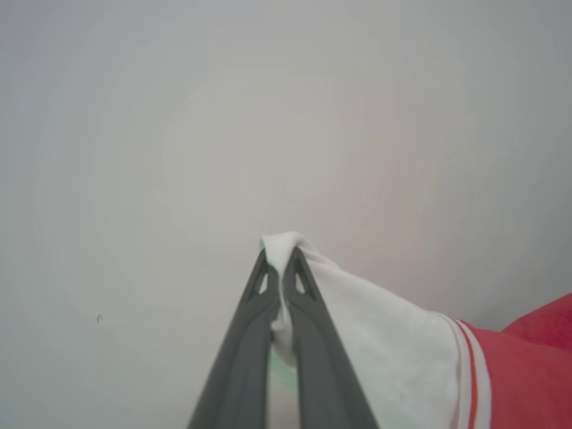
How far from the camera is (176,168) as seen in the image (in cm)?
33.3

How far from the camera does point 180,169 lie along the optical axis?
334 mm

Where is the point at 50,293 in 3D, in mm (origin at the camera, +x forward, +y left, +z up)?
(308, 253, -85)

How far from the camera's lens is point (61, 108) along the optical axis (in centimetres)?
29.3

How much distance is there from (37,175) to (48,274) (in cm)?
10.6

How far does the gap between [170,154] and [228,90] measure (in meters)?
0.10

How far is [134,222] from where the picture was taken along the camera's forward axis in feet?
1.07

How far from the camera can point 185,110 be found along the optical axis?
12.77 inches

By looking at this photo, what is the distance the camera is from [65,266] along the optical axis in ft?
1.00

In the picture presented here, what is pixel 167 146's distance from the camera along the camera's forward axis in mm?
327

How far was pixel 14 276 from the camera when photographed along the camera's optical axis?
29.5 centimetres

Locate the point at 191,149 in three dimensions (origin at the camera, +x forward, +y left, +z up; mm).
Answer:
(332, 108, 74)

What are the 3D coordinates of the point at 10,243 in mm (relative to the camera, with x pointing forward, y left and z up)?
(291, 285, -31)

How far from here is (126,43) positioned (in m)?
0.30

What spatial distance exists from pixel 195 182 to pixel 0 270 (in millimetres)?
220

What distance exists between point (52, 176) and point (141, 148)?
95mm

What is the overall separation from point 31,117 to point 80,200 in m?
0.10
